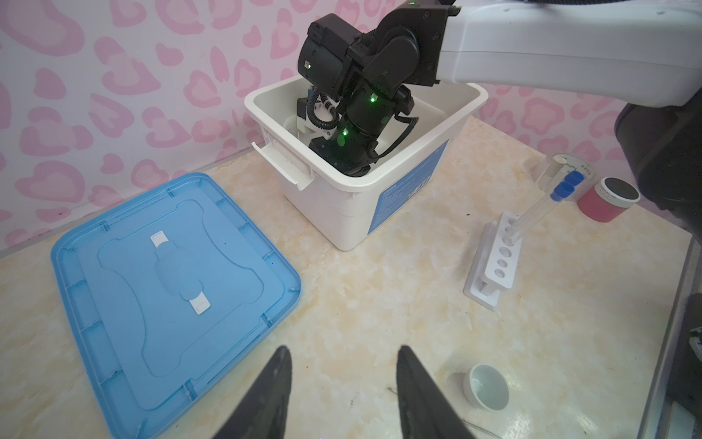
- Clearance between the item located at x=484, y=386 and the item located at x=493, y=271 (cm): 8.7cm
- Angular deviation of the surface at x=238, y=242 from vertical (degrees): 89°
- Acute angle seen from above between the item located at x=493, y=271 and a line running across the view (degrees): 59°
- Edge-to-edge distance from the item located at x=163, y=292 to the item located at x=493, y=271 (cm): 24.5cm
